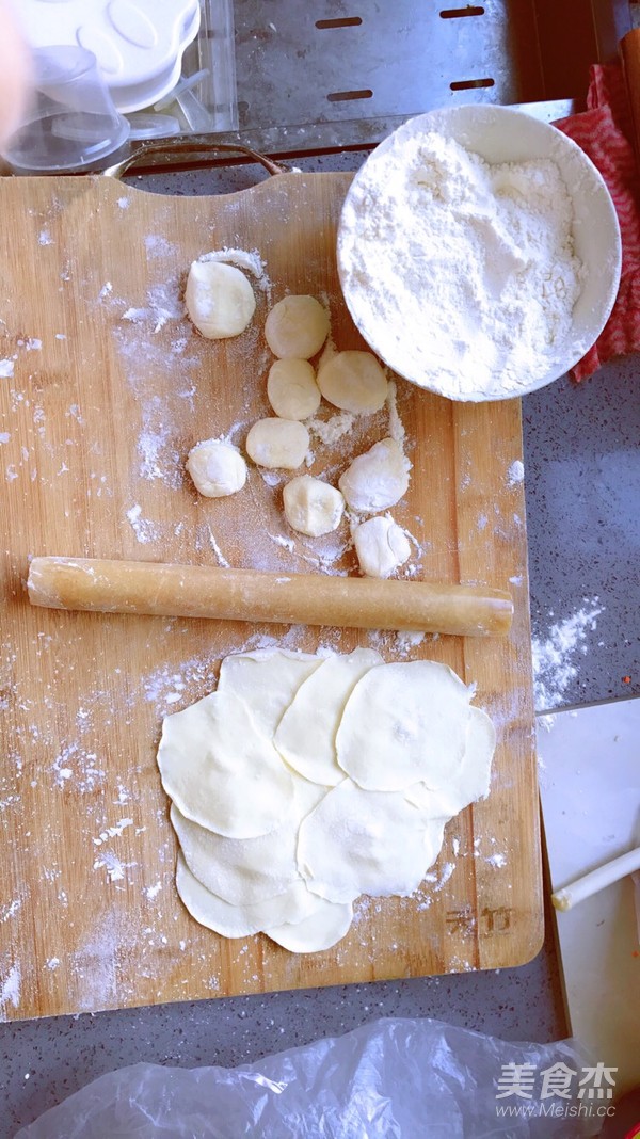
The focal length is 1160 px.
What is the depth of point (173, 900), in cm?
68.3
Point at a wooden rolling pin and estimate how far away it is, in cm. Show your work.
Location: (267, 598)
Endpoints: (28, 581), (512, 612)
Apparent size = sqrt((512 - 28)^2 + (612 - 581)^2) = 485 px
Real size ≈ 27.5 cm
Depth = focal length * real size / apparent size = 1160 * 27.5 / 485 = 65.8 cm
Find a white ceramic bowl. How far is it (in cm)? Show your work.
Location: (586, 233)
Endpoints: (460, 399), (526, 114)
Apparent size = sqrt((526 - 460)^2 + (399 - 114)^2) = 293 px
Real size ≈ 15.8 cm
Depth = focal length * real size / apparent size = 1160 * 15.8 / 293 = 62.6 cm
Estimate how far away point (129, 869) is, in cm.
68.4
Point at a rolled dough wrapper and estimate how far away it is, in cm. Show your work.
Location: (223, 768)
Endpoints: (181, 712), (270, 830)
Apparent size = sqrt((270 - 181)^2 + (830 - 712)^2) = 148 px
Real size ≈ 8.6 cm
Depth = focal length * real size / apparent size = 1160 * 8.6 / 148 = 67.4 cm
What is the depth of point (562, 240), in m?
0.64
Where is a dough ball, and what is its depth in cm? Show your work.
Location: (219, 299)
Endpoints: (203, 261), (234, 335)
Apparent size = sqrt((234 - 203)^2 + (335 - 261)^2) = 80 px
Real size ≈ 4.5 cm
Depth = focal length * real size / apparent size = 1160 * 4.5 / 80 = 65.2 cm
